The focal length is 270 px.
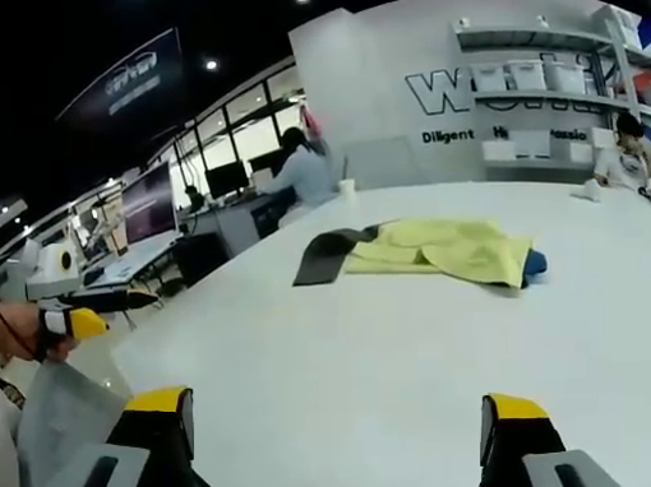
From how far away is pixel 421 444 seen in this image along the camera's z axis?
17.1 cm

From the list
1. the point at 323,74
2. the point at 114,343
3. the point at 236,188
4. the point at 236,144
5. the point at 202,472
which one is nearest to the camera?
the point at 202,472

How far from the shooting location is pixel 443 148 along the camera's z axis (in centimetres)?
239.2

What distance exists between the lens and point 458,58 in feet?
6.234

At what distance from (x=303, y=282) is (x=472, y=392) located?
0.371 metres

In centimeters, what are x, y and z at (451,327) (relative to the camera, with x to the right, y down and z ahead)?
(15.7, 10.1, 30.0)

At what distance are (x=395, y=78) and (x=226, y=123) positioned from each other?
9.894 feet

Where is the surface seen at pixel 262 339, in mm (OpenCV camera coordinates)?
(-95, 142, 378)

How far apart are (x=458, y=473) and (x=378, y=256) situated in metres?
0.417

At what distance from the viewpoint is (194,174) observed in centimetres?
503.4

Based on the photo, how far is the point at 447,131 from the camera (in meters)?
2.302

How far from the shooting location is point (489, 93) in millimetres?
1503

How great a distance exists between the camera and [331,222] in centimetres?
88.2

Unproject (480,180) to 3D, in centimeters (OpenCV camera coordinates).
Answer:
(151.1, -66.2, 231.1)

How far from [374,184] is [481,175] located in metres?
1.609

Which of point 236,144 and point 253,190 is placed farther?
point 236,144

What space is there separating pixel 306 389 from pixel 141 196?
0.857 meters

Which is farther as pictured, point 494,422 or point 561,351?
point 561,351

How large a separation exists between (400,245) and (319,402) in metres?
0.362

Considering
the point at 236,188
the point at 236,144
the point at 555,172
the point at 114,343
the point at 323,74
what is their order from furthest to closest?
the point at 236,144, the point at 236,188, the point at 323,74, the point at 555,172, the point at 114,343

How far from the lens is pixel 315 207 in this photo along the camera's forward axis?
88.18 inches

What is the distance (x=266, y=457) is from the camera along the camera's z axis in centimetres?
19.2
